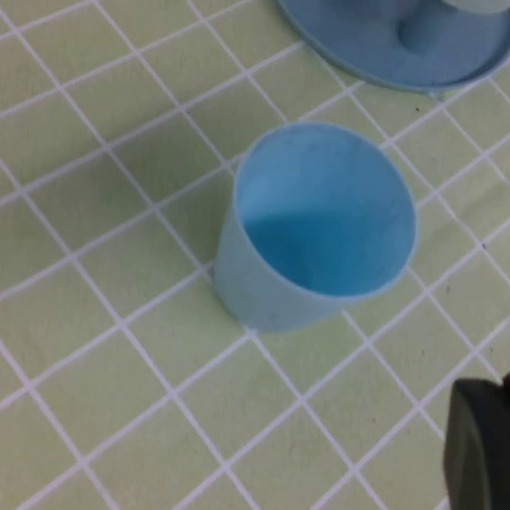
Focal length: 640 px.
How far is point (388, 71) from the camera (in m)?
0.43
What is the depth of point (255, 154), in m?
0.27
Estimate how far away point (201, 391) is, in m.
0.32
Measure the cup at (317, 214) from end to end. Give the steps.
Actual span ≈ 9.5 cm
Edges: (215, 263), (400, 176)
Span in pixels = √((400 − 215)² + (263 − 176)²) = 204 px
